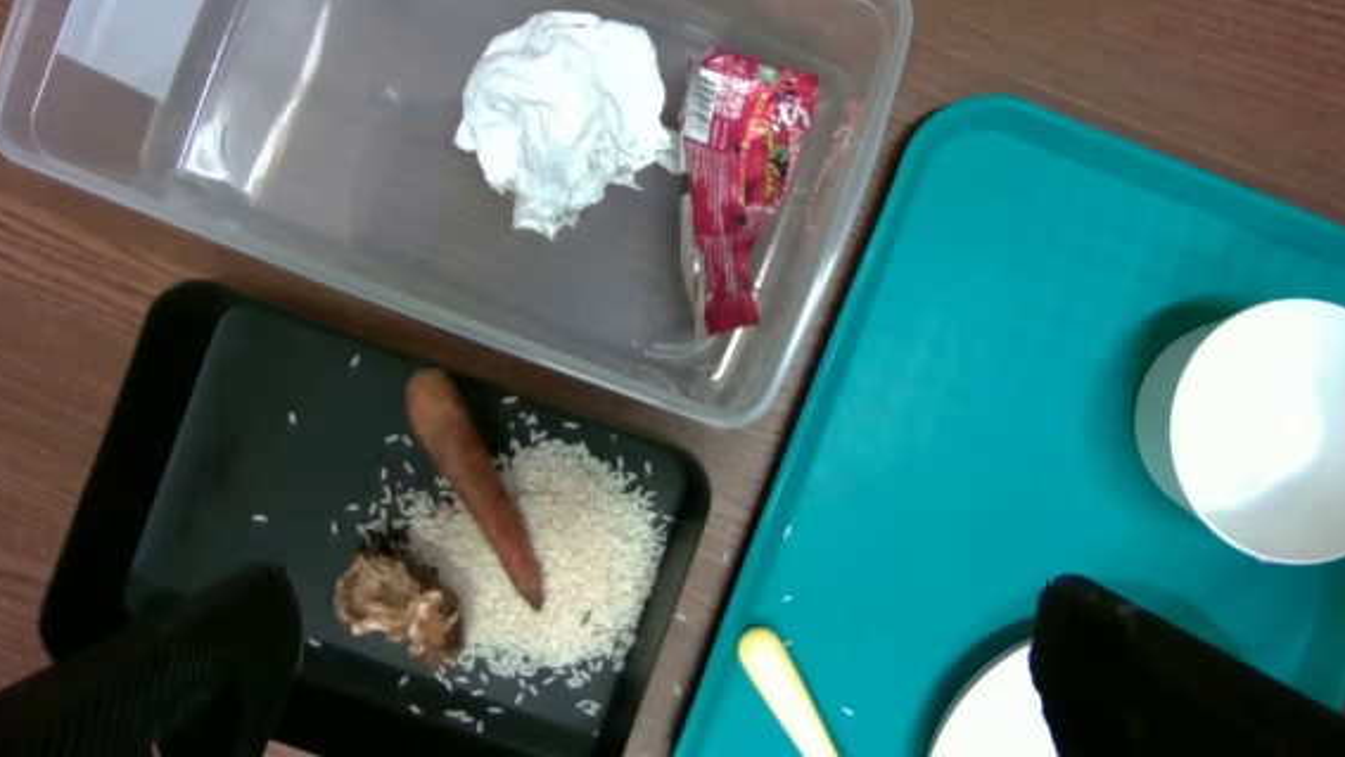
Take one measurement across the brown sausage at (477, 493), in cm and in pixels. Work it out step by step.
Physical span ≈ 12.5 cm
Opposite edges: (417, 373), (534, 606)
Apparent span = √((534 - 417)² + (606 - 373)²) = 261 px
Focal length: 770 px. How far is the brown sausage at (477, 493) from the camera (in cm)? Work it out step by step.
Depth = focal length × physical span / apparent span = 770 × 12.5 / 261 = 36.9 cm
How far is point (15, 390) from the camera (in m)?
0.382
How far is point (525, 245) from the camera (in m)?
0.386
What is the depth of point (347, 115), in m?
0.386
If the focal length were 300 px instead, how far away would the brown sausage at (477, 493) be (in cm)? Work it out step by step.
Depth = focal length × physical span / apparent span = 300 × 12.5 / 261 = 14.4 cm
